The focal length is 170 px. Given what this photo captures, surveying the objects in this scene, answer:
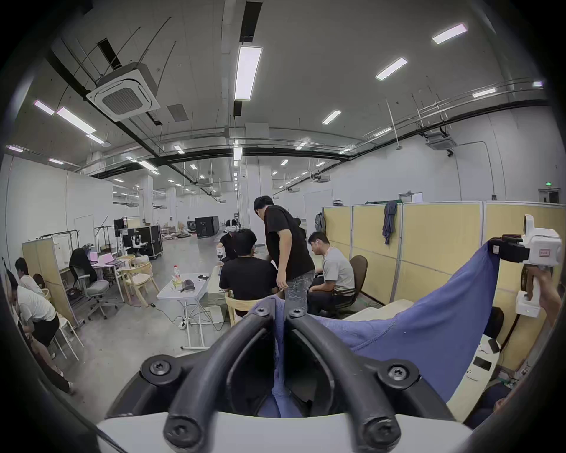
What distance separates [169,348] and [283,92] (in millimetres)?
6544

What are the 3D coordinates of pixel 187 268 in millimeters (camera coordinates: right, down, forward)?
(-2764, 1175, 4253)

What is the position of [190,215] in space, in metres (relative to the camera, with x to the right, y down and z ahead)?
(-4.550, -0.595, 7.417)

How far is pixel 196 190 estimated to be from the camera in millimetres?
7403

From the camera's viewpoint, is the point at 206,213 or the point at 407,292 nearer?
the point at 407,292

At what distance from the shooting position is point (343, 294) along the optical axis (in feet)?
5.08

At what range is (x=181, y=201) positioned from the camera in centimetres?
721.8

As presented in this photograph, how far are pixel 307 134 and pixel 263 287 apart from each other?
7.69 meters

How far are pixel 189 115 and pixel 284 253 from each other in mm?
6444

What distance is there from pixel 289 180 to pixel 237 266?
7.29 metres

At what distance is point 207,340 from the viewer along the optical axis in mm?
1501

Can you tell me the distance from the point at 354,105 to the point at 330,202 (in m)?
4.60

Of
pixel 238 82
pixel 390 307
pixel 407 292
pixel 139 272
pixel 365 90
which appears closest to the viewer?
pixel 390 307

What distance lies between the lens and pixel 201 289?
1431mm

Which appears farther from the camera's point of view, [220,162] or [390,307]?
[220,162]

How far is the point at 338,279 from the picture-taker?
1576mm

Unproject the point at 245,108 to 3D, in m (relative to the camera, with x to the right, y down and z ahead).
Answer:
(-1.370, -4.337, 5.012)

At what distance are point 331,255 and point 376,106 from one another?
21.371 feet

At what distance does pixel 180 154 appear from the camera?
495.9cm

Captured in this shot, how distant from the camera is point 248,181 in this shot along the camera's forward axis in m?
6.36

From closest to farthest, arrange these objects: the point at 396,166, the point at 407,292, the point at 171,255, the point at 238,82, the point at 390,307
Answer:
the point at 390,307
the point at 407,292
the point at 238,82
the point at 171,255
the point at 396,166

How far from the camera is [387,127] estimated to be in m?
5.68

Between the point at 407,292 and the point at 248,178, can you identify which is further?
the point at 248,178
